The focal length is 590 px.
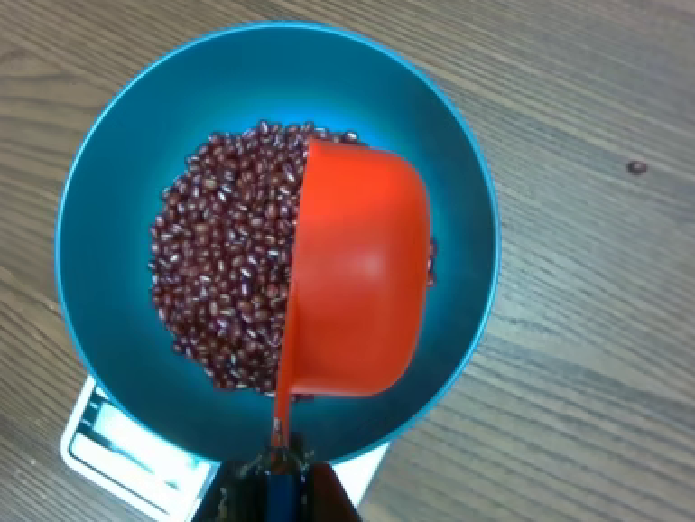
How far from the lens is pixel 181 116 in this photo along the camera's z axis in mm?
254

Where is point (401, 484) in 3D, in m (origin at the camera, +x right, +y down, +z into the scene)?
(0.027, 0.115, 0.300)

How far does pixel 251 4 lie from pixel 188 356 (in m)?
0.204

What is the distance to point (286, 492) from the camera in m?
0.079

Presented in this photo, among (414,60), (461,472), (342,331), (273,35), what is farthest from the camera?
(414,60)

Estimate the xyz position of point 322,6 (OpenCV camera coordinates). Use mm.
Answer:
(-15, -142, 331)

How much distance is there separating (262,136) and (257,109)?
0.042 ft

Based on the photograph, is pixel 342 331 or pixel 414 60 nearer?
pixel 342 331

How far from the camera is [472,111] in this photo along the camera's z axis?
1.050 ft

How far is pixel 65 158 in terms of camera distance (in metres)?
0.329

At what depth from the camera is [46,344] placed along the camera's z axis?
31.7 cm

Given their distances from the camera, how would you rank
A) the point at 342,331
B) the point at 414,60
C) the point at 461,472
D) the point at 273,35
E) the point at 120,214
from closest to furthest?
the point at 342,331 → the point at 273,35 → the point at 120,214 → the point at 461,472 → the point at 414,60

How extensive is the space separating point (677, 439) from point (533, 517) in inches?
3.13

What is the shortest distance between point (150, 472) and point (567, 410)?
0.214 meters

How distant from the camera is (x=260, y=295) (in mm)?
257

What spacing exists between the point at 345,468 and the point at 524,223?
154mm

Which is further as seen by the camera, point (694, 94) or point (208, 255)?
point (694, 94)

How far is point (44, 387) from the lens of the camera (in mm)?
315

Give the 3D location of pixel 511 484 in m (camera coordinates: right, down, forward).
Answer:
(0.082, 0.112, 0.298)

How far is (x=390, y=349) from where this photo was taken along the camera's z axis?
0.120 m

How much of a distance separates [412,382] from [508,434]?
99 mm

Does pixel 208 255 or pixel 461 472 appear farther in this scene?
pixel 461 472

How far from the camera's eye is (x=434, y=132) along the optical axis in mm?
232
